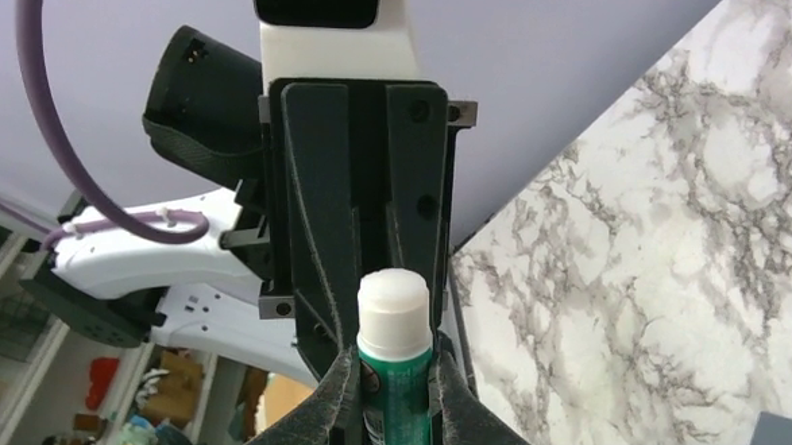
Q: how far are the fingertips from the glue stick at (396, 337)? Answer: 1.0 in, roughly.
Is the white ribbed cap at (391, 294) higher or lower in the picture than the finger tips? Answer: In the picture, the white ribbed cap at (391, 294) appears higher than the finger tips.
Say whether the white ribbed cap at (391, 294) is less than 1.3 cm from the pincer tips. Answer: no
